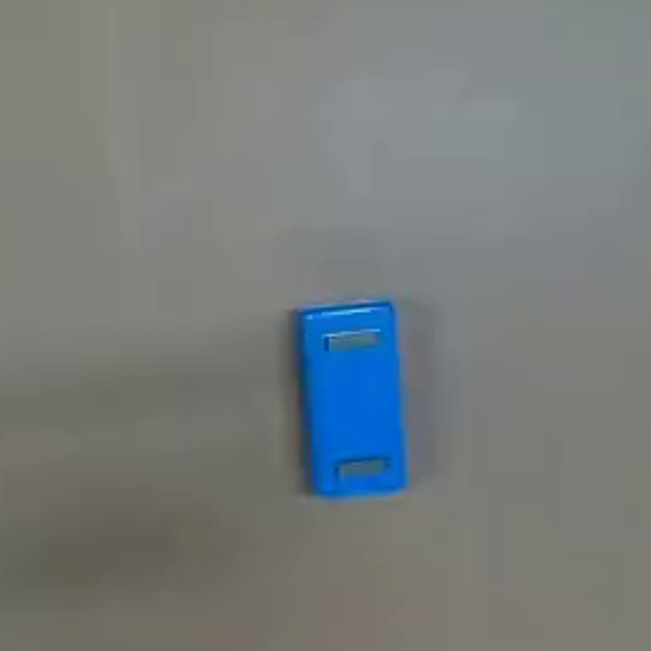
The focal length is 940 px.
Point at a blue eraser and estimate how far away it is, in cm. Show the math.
Pixel: (349, 356)
Endpoints: (343, 302), (362, 495)
Apparent size = √((362 - 343)² + (495 - 302)²) = 194 px
Actual size ≈ 10.8 cm
Depth = focal length · actual size / apparent size = 940 · 10.8 / 194 = 52.3 cm
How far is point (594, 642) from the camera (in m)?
0.573
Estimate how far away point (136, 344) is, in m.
0.548
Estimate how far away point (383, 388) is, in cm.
51.7
